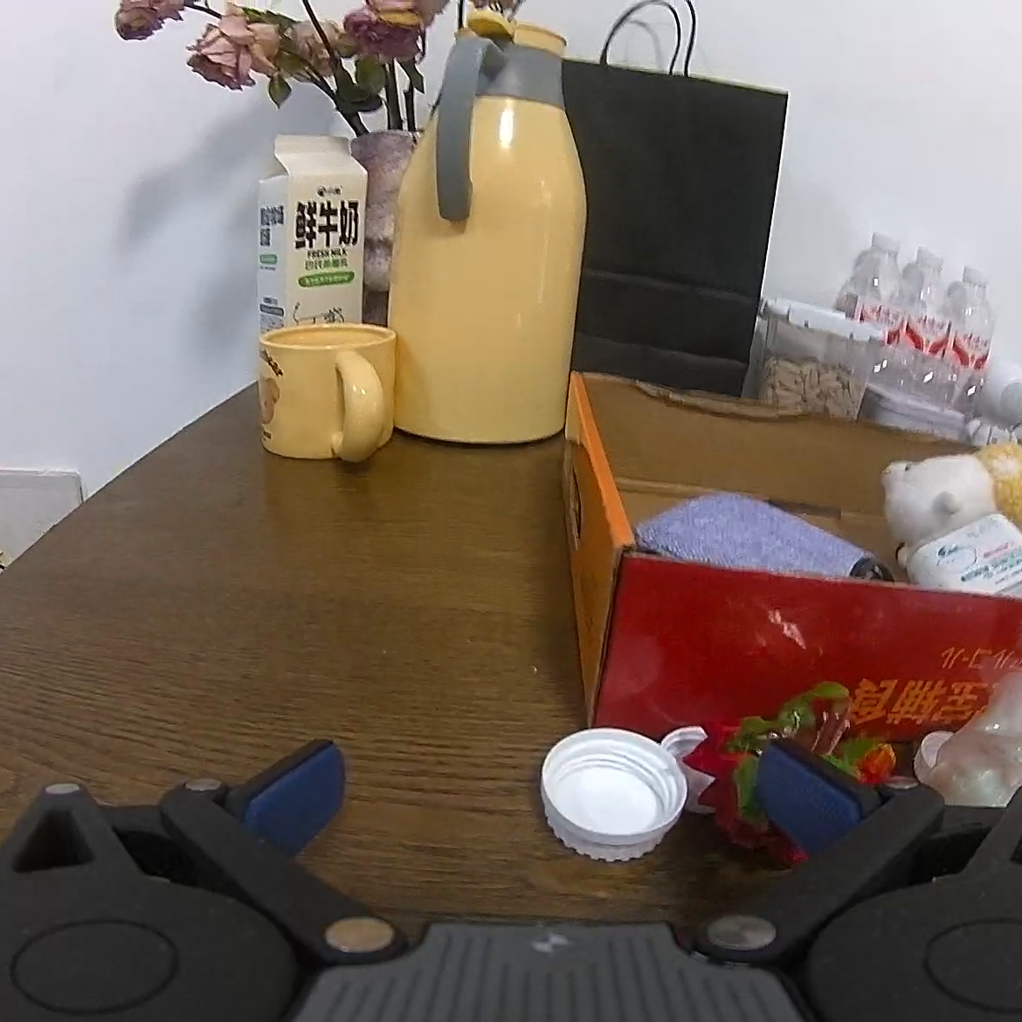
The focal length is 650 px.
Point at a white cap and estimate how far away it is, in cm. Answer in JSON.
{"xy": [612, 790], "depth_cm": 17.1}
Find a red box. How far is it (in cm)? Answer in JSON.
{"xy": [680, 645], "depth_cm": 18.6}
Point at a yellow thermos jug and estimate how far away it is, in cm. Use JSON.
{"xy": [492, 198], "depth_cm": 36.0}
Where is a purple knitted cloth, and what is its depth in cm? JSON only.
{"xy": [729, 530], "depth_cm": 26.9}
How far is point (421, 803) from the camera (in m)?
0.181
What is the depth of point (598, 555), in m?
0.204
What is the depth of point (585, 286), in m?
0.524
